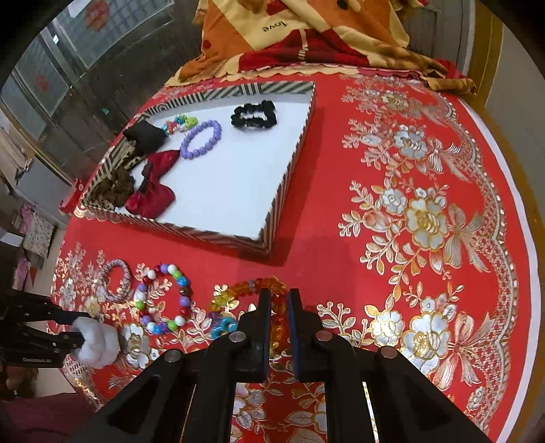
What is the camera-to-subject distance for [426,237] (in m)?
0.15

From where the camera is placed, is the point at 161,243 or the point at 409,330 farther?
the point at 161,243

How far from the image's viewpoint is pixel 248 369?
6.5 cm

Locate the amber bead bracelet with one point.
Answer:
(245,288)

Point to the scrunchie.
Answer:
[99,341]

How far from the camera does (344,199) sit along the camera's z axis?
0.18 meters

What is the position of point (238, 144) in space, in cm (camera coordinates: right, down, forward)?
(-4.4, -11.8, 23.3)

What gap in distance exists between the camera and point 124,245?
21.4 cm

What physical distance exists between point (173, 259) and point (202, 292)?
49mm

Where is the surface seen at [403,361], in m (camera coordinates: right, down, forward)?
(0.048, 0.044, 0.058)

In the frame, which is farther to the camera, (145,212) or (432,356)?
(145,212)

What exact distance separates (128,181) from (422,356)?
0.39m

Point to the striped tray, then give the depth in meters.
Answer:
(290, 170), 0.164 meters

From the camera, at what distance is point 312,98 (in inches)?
7.74

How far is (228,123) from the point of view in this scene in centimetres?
25.7

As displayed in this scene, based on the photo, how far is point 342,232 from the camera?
0.17 meters

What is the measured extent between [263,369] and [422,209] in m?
0.19

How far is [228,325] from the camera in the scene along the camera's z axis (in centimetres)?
15.6

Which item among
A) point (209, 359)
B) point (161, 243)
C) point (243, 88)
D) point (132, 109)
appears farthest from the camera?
point (132, 109)

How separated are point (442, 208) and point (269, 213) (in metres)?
0.17
